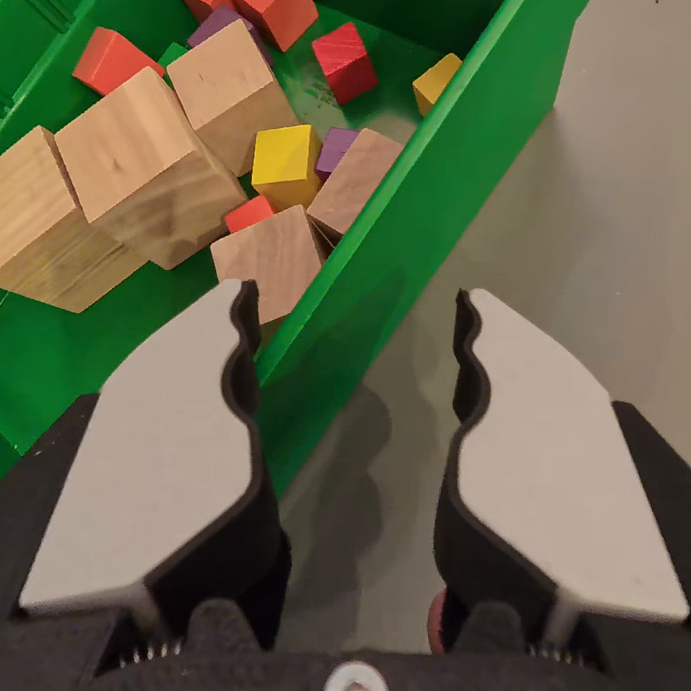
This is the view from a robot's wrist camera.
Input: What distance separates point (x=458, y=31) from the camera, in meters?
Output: 0.217 meters
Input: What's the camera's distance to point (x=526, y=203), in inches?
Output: 8.3 inches
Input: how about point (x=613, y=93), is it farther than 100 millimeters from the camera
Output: Yep
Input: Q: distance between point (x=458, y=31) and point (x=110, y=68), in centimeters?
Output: 15.0 centimeters
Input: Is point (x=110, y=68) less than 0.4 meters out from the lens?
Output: Yep
